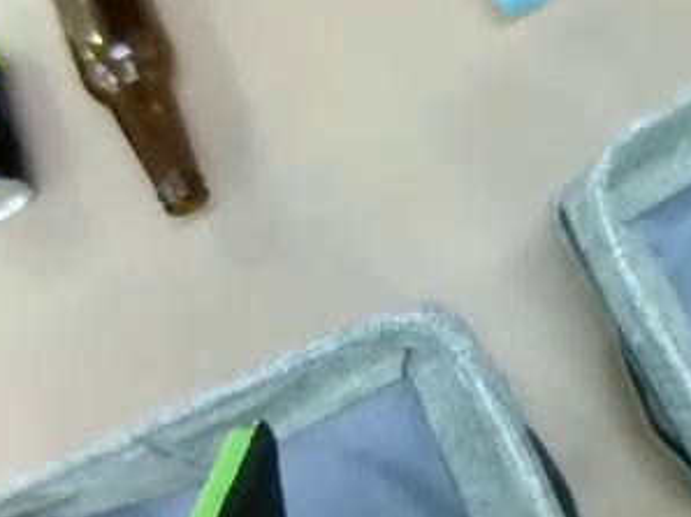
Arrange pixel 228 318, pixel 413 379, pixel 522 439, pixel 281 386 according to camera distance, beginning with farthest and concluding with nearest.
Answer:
pixel 228 318 > pixel 413 379 > pixel 281 386 > pixel 522 439

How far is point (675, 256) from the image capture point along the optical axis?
391 mm

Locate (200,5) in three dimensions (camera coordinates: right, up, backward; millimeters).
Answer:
(-88, 148, -479)

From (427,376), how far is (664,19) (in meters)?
0.23

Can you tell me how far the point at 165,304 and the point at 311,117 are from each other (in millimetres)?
129

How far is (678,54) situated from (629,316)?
172mm

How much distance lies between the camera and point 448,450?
0.39m

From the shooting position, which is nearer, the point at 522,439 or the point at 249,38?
the point at 522,439

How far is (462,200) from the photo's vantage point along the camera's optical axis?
0.43m

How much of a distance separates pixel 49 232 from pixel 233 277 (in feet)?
0.40

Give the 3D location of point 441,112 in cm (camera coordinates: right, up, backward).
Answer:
(5.0, 7.7, -43.8)

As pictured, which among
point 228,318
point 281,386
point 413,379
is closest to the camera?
point 281,386

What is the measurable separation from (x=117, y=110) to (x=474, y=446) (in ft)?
0.82

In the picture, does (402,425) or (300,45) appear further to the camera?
(300,45)

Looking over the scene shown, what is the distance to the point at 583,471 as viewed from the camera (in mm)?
394

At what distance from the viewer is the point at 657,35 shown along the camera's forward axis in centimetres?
41.9

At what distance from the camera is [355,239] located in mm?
436

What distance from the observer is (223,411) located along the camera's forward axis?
0.35 meters

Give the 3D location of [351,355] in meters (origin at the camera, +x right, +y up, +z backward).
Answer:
(0.002, -0.040, -0.347)

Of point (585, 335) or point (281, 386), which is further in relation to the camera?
point (585, 335)

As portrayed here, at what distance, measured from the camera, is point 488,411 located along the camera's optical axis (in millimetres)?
306

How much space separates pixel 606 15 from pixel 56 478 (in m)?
0.36

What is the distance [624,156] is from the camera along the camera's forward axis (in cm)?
32.5
